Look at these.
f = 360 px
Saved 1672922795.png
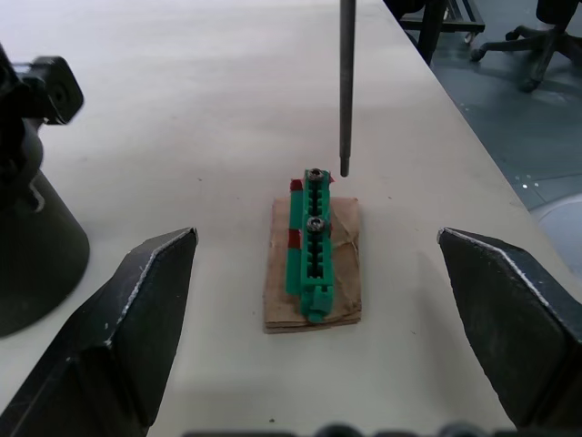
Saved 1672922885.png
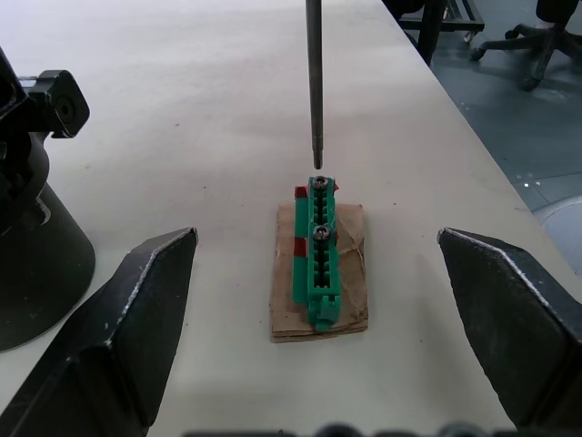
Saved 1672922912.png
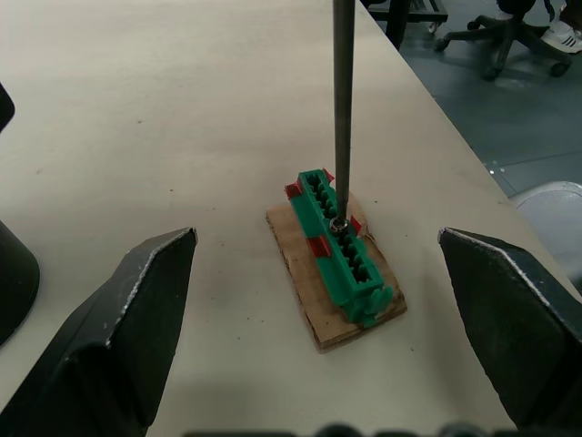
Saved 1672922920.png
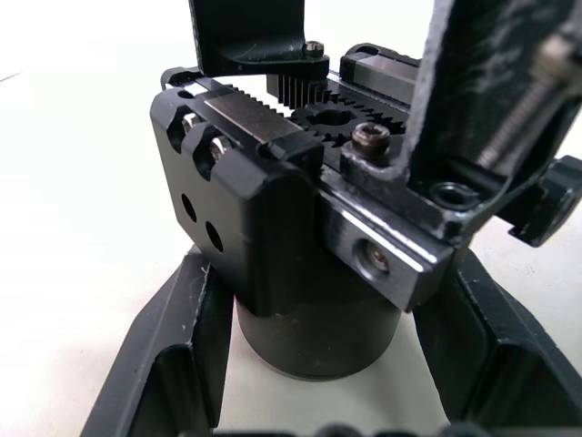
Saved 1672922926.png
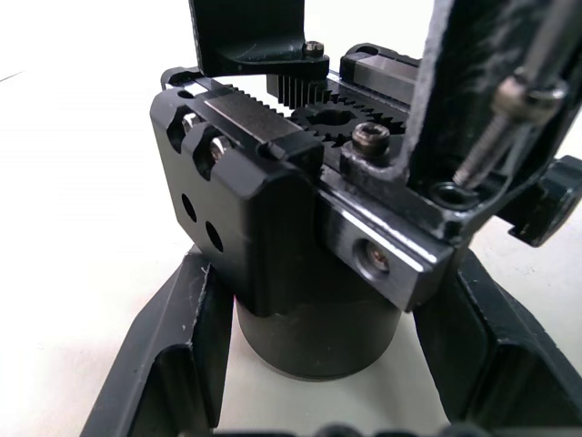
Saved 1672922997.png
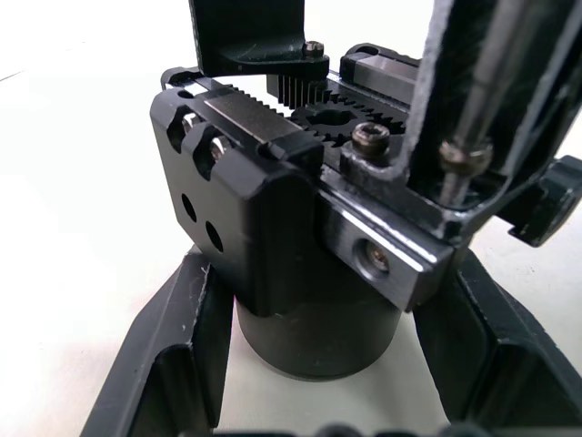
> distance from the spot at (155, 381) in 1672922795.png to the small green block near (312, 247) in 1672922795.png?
0.052 m.
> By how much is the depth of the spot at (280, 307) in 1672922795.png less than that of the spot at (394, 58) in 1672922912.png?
0.086 m.
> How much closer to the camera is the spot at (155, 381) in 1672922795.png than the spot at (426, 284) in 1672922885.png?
0.035 m.
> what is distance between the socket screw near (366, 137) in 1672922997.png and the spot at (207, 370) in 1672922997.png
0.050 m.
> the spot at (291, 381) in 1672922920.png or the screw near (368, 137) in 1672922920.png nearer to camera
The screw near (368, 137) in 1672922920.png.
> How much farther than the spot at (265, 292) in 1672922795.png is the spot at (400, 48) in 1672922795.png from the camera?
0.105 m.
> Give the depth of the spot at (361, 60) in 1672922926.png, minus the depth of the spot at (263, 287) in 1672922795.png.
-0.030 m.
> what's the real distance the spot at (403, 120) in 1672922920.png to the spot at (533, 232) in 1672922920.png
0.032 m.
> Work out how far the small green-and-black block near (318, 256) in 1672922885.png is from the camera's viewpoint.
0.103 m.
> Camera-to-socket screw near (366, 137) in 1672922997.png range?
0.058 m.
